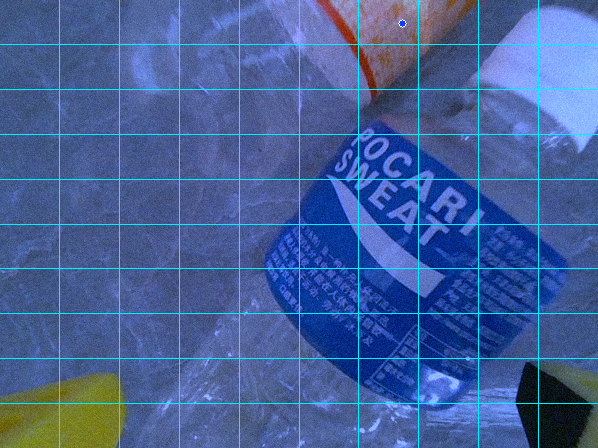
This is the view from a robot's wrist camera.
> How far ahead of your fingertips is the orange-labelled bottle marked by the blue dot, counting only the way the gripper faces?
About 0.033 meters.
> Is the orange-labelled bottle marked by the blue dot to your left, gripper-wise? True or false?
False.
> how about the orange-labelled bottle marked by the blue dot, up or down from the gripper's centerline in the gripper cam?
Up.
